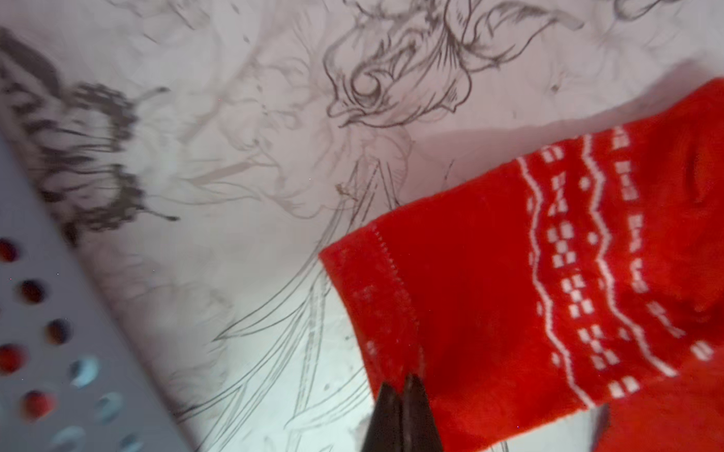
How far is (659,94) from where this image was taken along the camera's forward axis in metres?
0.112

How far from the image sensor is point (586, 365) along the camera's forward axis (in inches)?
4.63

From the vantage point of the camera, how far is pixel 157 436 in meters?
0.146

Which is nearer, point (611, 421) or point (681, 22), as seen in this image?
point (681, 22)

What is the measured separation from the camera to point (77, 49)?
0.137 meters

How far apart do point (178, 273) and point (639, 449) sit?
19.1 centimetres

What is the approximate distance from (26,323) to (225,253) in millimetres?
57

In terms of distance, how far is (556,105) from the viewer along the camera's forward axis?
0.117m

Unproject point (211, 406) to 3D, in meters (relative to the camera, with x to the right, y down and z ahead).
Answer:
(-0.061, 0.068, 0.156)

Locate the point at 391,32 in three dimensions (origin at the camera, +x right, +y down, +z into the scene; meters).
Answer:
(0.011, -0.065, 0.121)

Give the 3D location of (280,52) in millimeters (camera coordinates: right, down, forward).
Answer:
(-29, -59, 127)

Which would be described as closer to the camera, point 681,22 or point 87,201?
point 681,22

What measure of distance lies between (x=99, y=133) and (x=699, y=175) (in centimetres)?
21.6

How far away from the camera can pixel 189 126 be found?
136mm

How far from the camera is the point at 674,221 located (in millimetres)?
109

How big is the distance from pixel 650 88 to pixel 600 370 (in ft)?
0.312

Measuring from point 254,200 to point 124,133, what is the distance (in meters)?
0.054

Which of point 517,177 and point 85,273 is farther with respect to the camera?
point 85,273

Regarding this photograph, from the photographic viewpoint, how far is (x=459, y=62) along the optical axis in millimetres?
119

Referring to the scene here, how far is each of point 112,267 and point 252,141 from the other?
7.4 centimetres

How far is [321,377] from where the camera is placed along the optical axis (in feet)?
0.485
